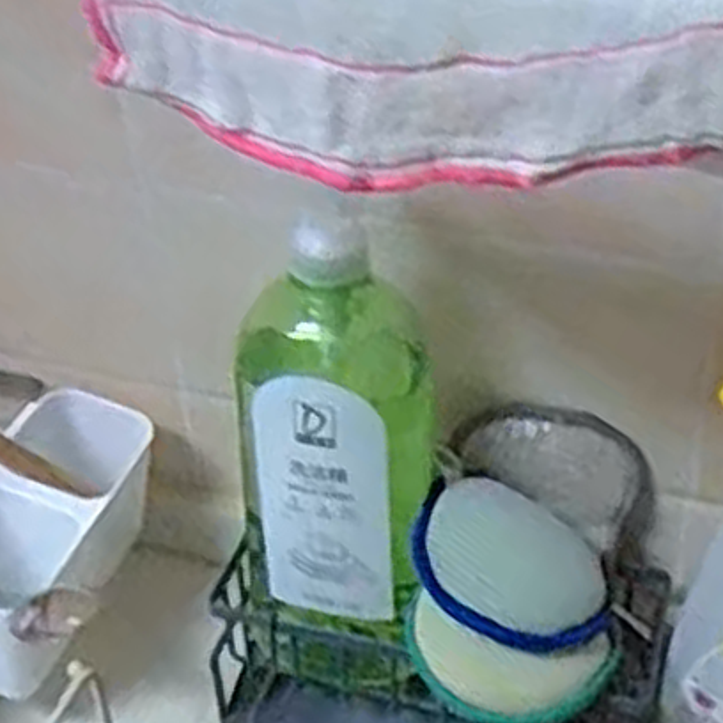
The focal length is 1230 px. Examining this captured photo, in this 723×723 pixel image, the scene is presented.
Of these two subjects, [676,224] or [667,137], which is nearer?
[667,137]

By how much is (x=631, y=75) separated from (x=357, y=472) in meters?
0.298

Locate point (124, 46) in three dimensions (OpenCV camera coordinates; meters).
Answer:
(-0.077, -0.103, 0.396)

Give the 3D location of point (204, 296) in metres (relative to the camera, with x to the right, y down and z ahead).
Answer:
(-0.094, -0.039, 0.736)

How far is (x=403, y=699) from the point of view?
0.672 meters

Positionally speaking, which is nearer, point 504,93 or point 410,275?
point 504,93

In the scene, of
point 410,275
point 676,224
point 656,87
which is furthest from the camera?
point 410,275

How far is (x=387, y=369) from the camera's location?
23.14 inches

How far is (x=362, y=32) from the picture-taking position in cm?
36.4

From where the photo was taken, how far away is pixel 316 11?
0.367 metres

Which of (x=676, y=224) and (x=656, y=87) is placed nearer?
(x=656, y=87)

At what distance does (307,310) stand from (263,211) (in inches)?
5.18

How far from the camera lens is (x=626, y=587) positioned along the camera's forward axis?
0.681 m

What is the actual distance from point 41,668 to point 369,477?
242mm

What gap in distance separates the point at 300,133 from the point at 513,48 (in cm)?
7.4

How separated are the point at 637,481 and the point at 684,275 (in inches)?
4.82

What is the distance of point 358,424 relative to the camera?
58.4 cm

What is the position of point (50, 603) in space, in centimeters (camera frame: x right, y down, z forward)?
(-14.6, 11.3, 58.9)

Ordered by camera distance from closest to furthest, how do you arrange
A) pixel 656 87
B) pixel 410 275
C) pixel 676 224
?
pixel 656 87 < pixel 676 224 < pixel 410 275

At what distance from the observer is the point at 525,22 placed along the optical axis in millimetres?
347

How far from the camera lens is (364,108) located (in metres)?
0.377

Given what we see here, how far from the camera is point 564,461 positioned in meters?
0.648

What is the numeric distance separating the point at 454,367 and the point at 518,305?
0.058m
